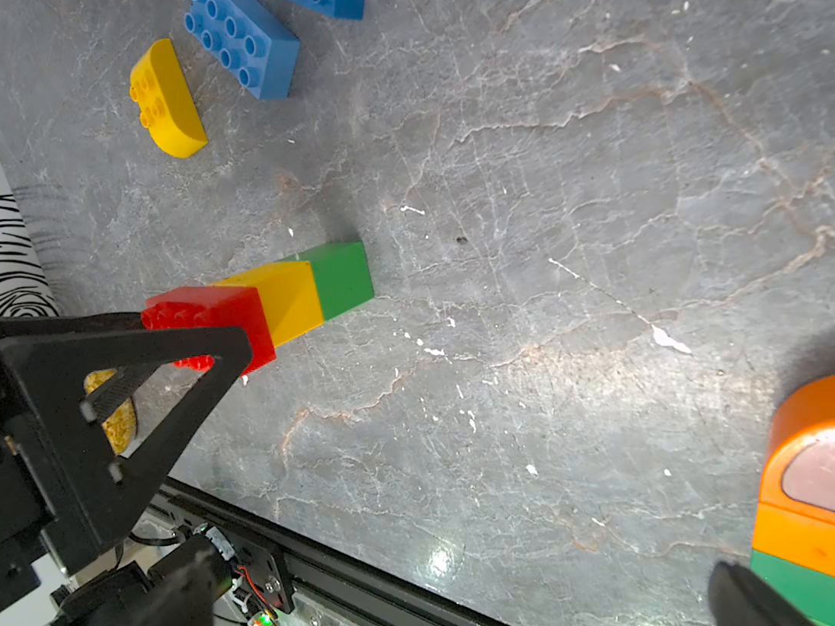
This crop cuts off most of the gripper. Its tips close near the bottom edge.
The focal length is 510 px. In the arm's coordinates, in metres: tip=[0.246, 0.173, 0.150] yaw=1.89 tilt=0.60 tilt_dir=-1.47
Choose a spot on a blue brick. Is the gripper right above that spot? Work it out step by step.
Blue brick: at (242, 34)
Going straight down, the gripper lands at: (664, 329)
Offset right in the picture ≈ -0.218 m
Offset up in the picture ≈ 0.112 m
Picture right, in the arm's axes = (cos(yaw), sin(yaw)) = (cos(1.89), sin(1.89)) = (-0.314, 0.949)
Picture up, in the arm's axes = (-sin(yaw), cos(yaw)) = (-0.949, -0.314)
Move = offset right × picture right + offset up × picture up = -0.218 × (-0.314, 0.949) + 0.112 × (-0.949, -0.314) = (-0.038, -0.242) m
New position = tip + move = (0.246, 0.173) + (-0.038, -0.242) = (0.208, -0.069) m
Length of the move = √((-0.038)² + (-0.242)²) = 0.245 m
Lined up (within 0.02 m)? 0.245 ≥ 0.02, so no
